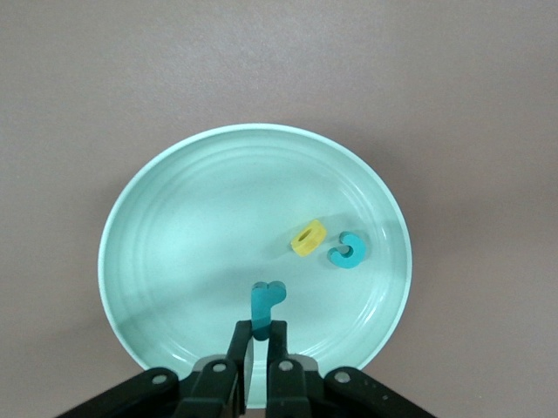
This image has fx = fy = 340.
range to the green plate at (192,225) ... 21.7 cm
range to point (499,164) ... 23.2 cm
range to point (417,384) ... 27.5 cm
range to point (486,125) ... 22.4 cm
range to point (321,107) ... 21.2 cm
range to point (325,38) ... 20.2 cm
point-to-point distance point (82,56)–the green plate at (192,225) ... 11.7 cm
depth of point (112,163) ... 21.0 cm
